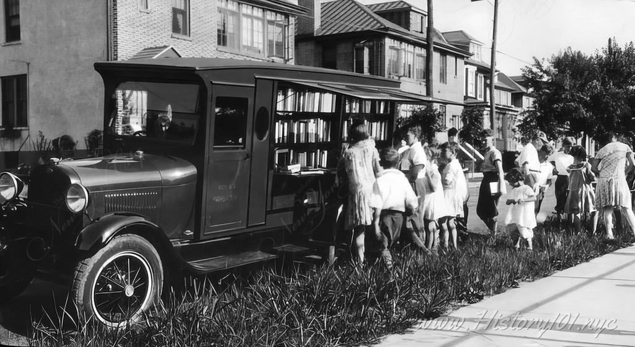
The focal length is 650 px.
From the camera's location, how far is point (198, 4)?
2241 cm

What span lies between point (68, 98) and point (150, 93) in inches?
550

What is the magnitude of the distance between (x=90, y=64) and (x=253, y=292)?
15.1m

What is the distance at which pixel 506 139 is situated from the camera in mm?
59562

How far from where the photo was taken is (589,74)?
40.0m

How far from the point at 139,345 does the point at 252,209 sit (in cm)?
261

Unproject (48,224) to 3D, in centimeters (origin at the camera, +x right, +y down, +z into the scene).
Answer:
(-238, 45, 578)

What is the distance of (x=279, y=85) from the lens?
24.3ft

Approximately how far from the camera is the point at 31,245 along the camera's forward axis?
5836 mm

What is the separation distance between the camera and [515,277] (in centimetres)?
742

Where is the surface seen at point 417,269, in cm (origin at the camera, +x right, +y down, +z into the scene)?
(103, 99, 679)

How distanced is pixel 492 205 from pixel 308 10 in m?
28.5

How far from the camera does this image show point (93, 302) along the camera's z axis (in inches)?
210

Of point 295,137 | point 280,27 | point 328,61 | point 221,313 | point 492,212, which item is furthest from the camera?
point 328,61

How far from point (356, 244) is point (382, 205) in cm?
57

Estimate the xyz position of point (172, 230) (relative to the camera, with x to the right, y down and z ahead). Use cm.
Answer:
(-140, 56, 634)

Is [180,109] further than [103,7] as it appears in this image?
No

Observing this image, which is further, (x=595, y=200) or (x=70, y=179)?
(x=595, y=200)

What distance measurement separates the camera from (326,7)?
39.9 meters

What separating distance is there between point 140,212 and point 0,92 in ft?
60.0

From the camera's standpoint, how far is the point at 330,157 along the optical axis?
331 inches

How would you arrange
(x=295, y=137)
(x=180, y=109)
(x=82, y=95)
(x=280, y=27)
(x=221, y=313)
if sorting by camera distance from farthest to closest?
(x=280, y=27)
(x=82, y=95)
(x=295, y=137)
(x=180, y=109)
(x=221, y=313)

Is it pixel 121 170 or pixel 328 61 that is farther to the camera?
pixel 328 61
